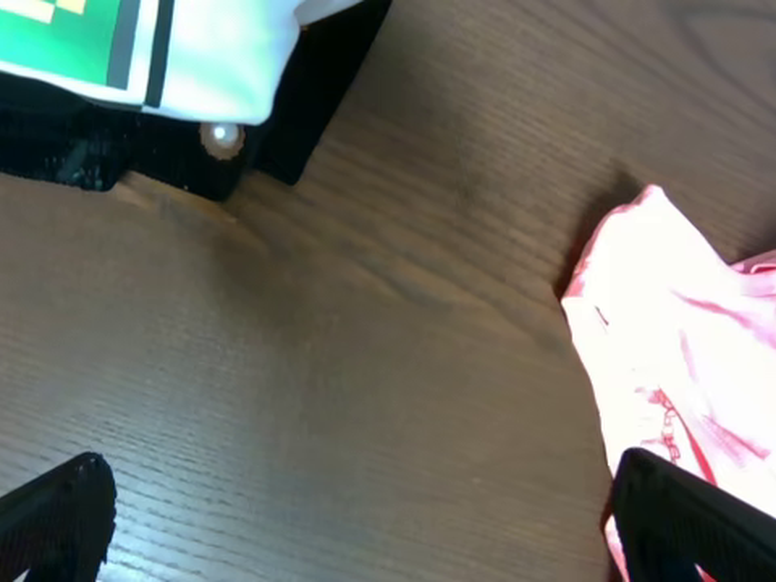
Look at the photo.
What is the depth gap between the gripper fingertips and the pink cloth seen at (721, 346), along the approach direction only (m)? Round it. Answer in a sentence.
The fingertips would draw even with the pink cloth seen at (721, 346) after a forward move of 0.21 metres.
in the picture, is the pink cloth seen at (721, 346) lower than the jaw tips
No.
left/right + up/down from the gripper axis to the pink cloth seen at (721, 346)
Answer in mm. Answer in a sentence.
The gripper should go 229 millimetres to the right and 100 millimetres down.
